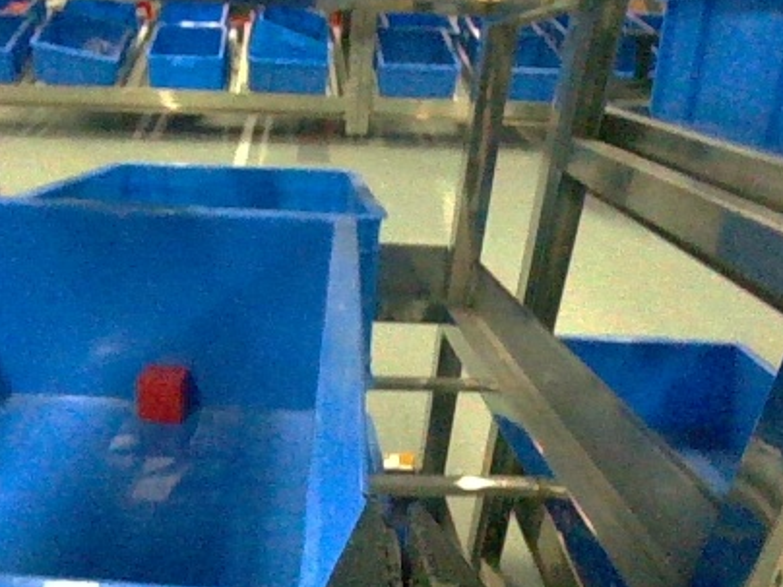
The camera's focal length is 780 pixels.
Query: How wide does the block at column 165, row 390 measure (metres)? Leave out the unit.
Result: 0.045
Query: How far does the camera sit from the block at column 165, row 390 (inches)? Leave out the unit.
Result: 24.7
